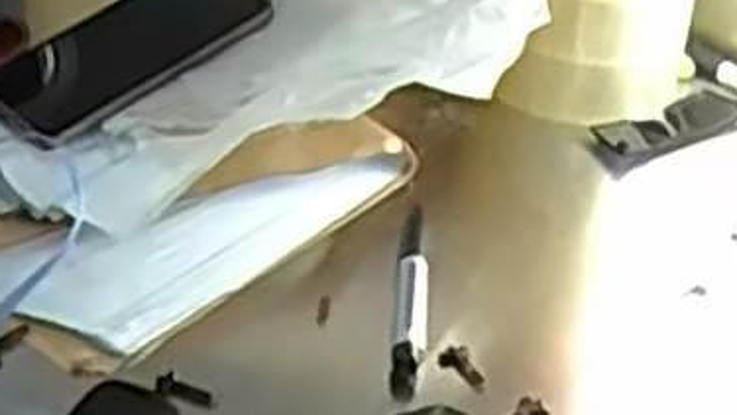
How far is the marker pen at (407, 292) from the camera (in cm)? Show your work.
Opposite edges: (415, 205), (405, 402)
True size across the view ≈ 10.1 cm
Size in pixels = √((415 − 405)² + (402 − 205)²) = 197 px
Focal length ≈ 1360 px
Distance from the camera = focal length × true size / size in pixels = 1360 × 10.1 / 197 = 69.7 cm
